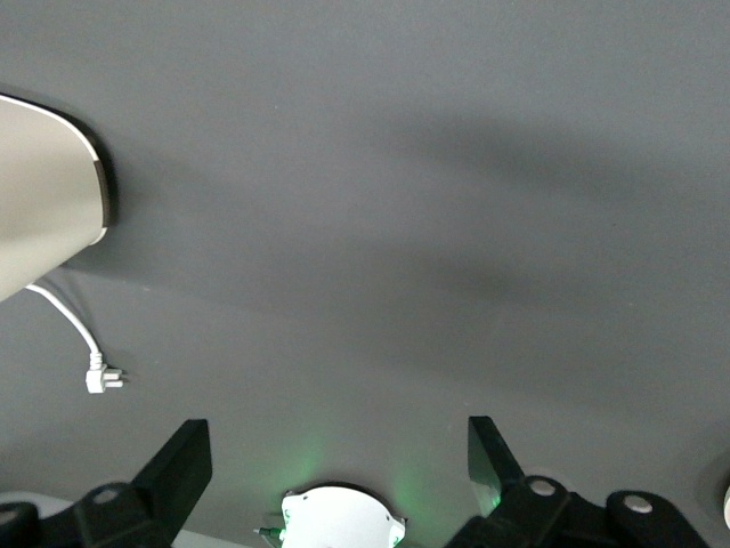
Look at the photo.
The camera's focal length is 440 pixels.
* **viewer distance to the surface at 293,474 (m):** 0.639
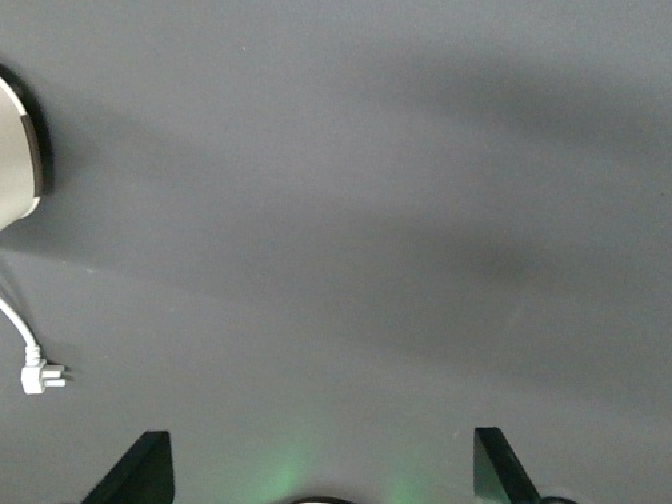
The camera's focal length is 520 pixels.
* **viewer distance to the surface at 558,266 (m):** 0.396
